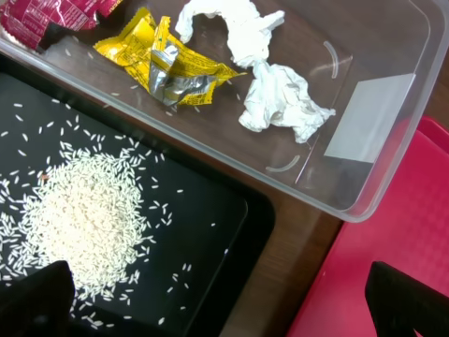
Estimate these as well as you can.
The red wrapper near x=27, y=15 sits 9.1 inches from the gripper's fingertips.
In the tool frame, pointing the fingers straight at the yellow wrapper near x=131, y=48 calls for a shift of 2.9 inches left and 2.1 inches up.
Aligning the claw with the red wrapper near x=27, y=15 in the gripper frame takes 5.5 inches left and 3.0 inches up.
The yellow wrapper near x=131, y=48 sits 8.4 inches from the gripper's fingertips.
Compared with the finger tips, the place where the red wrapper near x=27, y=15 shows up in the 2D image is higher.
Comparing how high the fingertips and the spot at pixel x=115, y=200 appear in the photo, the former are lower.
